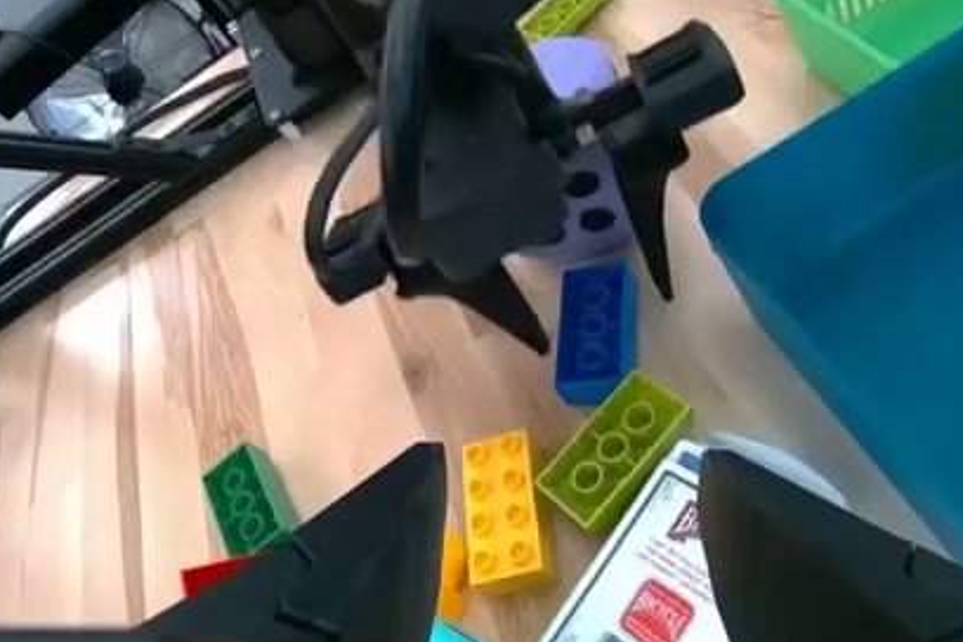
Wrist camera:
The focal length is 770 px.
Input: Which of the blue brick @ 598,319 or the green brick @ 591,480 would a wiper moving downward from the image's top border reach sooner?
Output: the blue brick
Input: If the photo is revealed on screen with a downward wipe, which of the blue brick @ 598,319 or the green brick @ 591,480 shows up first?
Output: the blue brick
